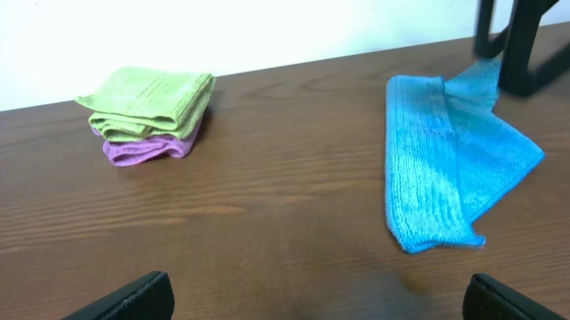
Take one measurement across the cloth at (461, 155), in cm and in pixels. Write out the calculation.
Physical span ≈ 16.5 cm
Edges: (386, 163), (538, 148)
Apparent span = √((538 - 386)² + (163 - 148)²) = 153 px
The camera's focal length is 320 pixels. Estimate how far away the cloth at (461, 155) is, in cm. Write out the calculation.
Distance from the camera = focal length × physical span / apparent span = 320 × 16.5 / 153 = 34.5 cm
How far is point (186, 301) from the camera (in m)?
0.256
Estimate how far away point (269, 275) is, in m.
0.267
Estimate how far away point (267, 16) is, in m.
0.560
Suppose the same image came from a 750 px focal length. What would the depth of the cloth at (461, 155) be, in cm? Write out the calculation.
Distance from the camera = focal length × physical span / apparent span = 750 × 16.5 / 153 = 80.9 cm
